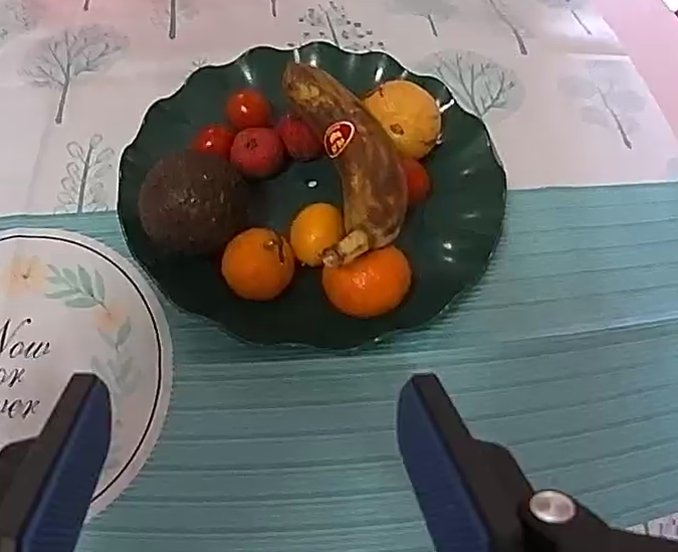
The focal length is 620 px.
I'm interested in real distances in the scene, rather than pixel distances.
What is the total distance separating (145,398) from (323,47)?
0.920 feet

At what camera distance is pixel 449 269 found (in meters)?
0.35

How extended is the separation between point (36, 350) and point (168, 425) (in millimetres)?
94

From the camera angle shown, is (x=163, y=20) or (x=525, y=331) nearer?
(x=525, y=331)

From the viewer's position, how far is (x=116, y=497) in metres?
0.29

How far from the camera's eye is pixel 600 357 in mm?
345

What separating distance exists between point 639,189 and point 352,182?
23.5 cm

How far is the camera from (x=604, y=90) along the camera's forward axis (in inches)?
18.51

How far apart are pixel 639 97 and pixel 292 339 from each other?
0.37 meters

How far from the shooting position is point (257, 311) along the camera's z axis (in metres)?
0.33

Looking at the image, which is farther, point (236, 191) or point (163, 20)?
point (163, 20)

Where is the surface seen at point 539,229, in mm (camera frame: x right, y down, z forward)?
(134, -29, 392)

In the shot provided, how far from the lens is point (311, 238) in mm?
341

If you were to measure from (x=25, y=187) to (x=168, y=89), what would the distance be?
0.437ft

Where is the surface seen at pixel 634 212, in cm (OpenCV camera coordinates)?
(21.4, -4.1, 40.4)

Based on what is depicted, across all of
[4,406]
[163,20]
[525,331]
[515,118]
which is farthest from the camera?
[163,20]

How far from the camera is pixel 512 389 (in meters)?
0.33

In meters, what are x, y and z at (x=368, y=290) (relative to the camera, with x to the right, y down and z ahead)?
(0.015, 0.007, 0.318)

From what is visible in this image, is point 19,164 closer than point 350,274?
No

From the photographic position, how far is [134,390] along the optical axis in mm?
320

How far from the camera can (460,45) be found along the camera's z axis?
0.49m

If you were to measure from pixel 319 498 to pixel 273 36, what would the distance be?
1.192ft

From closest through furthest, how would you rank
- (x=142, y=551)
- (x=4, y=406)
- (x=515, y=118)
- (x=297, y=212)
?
1. (x=142, y=551)
2. (x=4, y=406)
3. (x=297, y=212)
4. (x=515, y=118)
